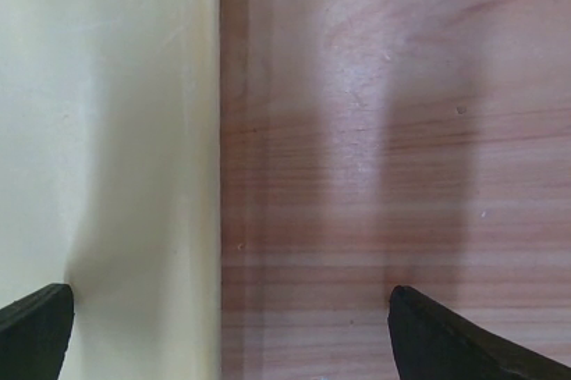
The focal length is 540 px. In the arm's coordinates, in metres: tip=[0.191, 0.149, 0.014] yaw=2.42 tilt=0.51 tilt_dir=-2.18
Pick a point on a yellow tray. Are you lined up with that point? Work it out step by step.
Yellow tray: pixel (16, 80)
Where the gripper would land: (230, 294)
Offset right in the picture ≈ -0.052 m
Offset up in the picture ≈ 0.059 m
Picture right, in the arm's axes = (cos(yaw), sin(yaw)) = (cos(2.42), sin(2.42)) = (-0.751, 0.661)
Picture up, in the arm's axes = (-sin(yaw), cos(yaw)) = (-0.661, -0.751)
Move = offset right · picture right + offset up · picture up = -0.052 · (-0.751, 0.661) + 0.059 · (-0.661, -0.751) = (0.000, -0.079) m
New position = tip + move = (0.191, 0.149) + (0.000, -0.079) = (0.191, 0.070) m
Distance to move = √(0.000² + (-0.079)²) = 0.079 m
Lined up (within 0.02 m)? 0.079 ≥ 0.02, so no
